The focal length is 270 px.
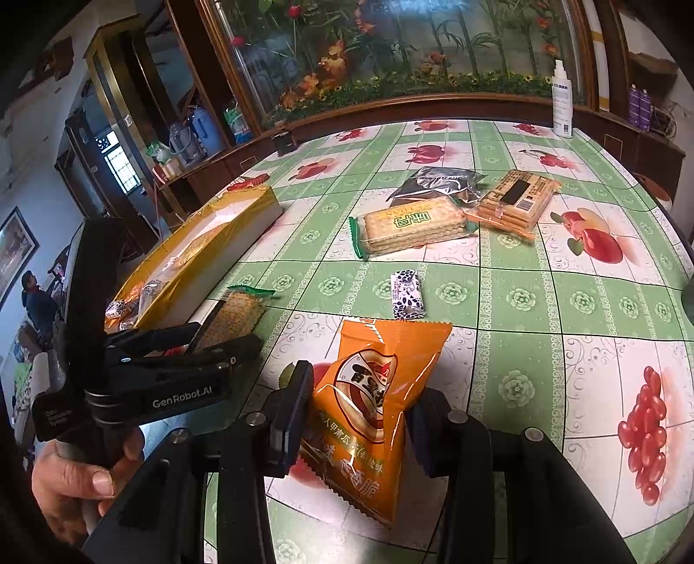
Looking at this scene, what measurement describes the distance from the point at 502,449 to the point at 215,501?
0.563 ft

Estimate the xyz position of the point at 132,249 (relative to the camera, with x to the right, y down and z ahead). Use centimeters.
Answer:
(-317.3, -71.2, 279.0)

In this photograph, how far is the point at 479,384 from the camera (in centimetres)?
13.6

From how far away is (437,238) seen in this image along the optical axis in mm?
217

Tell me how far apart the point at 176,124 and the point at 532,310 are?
2.05 meters

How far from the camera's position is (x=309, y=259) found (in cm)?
25.7

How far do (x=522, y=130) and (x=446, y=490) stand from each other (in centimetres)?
60.6

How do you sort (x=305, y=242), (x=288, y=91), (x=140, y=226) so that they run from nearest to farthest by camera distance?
(x=305, y=242), (x=288, y=91), (x=140, y=226)

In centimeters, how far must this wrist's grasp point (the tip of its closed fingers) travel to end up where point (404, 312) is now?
6.0

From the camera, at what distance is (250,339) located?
0.19 metres

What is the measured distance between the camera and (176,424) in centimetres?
16.7

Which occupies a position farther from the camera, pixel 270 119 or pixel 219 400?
pixel 270 119

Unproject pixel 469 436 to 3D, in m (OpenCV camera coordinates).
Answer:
(0.034, 0.040, 0.065)

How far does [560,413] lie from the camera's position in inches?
4.18

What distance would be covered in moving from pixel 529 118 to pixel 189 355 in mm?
1395

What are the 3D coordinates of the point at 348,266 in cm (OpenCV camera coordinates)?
(-0.5, -2.8, 23.3)

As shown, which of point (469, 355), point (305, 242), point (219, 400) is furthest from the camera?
point (305, 242)

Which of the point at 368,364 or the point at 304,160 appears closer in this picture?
the point at 368,364

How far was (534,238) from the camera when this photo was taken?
196 mm

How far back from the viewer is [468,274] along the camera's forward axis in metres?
0.19

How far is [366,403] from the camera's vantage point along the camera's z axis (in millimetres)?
93

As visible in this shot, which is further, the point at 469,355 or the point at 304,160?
the point at 304,160

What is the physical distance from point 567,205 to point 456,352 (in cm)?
22.6

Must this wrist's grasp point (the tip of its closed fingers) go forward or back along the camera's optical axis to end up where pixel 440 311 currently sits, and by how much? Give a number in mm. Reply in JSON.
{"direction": "forward", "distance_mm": 47}

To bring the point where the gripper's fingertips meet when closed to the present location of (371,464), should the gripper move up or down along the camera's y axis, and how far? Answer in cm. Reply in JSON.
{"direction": "down", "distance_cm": 2.1}

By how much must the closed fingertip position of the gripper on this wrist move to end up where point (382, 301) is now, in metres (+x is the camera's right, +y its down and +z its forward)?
(0.020, -0.035, 0.067)

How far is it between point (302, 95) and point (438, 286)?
1424 millimetres
